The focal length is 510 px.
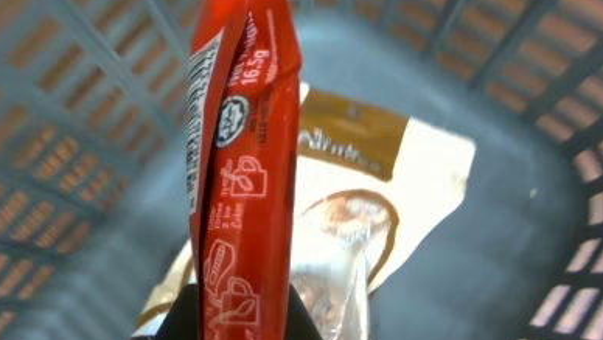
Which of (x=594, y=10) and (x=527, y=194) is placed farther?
(x=527, y=194)

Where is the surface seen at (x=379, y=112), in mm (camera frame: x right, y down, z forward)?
(51, -39, 345)

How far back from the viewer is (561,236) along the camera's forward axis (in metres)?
0.325

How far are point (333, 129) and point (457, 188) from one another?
0.283 ft

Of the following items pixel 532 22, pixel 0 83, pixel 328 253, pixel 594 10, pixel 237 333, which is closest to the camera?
pixel 237 333

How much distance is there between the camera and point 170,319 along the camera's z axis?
0.252 ft

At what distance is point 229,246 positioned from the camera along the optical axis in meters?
0.069

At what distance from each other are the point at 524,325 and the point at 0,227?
0.287 meters

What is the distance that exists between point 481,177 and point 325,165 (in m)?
0.100

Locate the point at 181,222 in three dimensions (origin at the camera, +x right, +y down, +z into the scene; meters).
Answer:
(-0.081, 0.035, 0.332)

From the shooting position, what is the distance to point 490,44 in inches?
11.65

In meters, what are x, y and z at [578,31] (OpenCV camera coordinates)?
(0.131, -0.067, 0.254)

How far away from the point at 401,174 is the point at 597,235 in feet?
0.354

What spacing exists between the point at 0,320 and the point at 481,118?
1.066 feet

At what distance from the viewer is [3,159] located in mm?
211

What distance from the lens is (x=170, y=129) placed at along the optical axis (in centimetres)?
31.6

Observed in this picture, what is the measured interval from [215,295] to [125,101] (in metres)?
0.214

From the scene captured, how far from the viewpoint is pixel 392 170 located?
1.089ft

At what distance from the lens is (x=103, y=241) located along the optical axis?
1.053 ft

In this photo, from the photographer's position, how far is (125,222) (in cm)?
32.6

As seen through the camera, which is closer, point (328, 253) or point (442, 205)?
point (328, 253)

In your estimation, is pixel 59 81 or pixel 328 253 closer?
pixel 59 81

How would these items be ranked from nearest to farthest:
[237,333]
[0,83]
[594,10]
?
[237,333] → [0,83] → [594,10]
